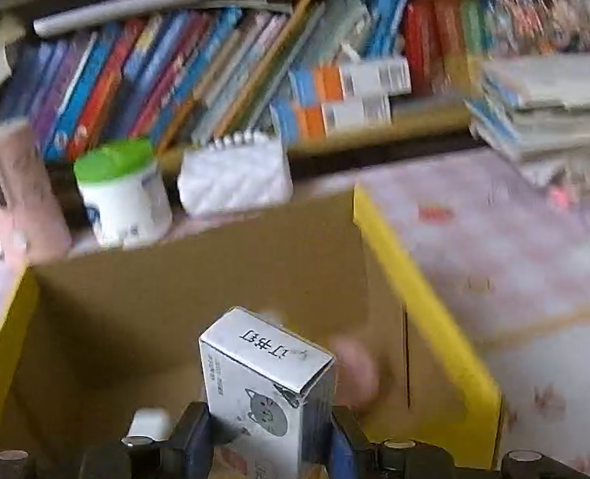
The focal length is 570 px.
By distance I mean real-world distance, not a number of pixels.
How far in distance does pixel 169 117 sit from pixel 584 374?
0.576m

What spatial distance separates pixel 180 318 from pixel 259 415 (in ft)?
0.959

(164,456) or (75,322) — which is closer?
(164,456)

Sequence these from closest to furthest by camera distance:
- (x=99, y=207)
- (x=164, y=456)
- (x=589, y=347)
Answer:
(x=164, y=456) < (x=589, y=347) < (x=99, y=207)

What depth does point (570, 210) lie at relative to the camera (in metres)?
0.540

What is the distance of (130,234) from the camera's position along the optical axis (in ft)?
1.963

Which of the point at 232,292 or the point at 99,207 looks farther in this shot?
the point at 99,207

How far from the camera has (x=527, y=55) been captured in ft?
2.281

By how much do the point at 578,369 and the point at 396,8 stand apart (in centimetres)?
52.7

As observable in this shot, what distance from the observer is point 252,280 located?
397 mm

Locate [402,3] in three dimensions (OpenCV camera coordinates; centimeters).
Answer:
(14.3, -31.0, 70.1)

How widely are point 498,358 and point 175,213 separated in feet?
1.364

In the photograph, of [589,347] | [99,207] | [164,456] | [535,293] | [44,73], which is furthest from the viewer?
[44,73]

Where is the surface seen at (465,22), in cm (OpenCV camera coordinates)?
(24.9, -31.7, 76.9)

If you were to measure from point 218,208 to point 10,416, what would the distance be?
38.2 cm

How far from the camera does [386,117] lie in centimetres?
71.3

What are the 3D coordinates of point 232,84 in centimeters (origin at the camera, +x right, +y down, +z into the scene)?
(-7.9, -20.0, 72.1)

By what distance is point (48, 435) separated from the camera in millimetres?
322

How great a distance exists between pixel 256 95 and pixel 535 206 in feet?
1.218

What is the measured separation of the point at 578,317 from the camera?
40.4 cm

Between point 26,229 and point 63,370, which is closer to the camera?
point 63,370

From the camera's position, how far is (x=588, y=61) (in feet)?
2.019

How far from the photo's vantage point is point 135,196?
0.586 metres
